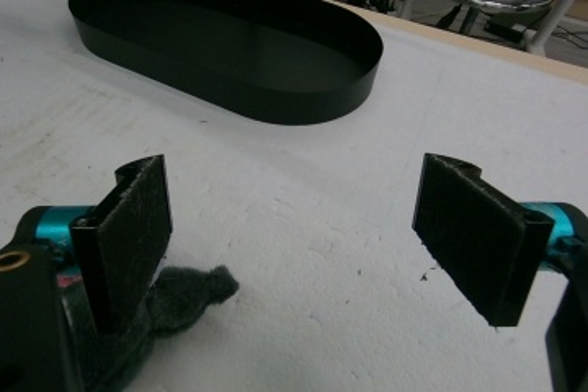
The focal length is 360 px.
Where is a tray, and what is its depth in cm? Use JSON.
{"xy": [275, 59], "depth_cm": 32.4}
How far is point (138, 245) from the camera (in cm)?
8.9
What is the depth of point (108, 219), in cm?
7.5
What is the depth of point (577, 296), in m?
0.066
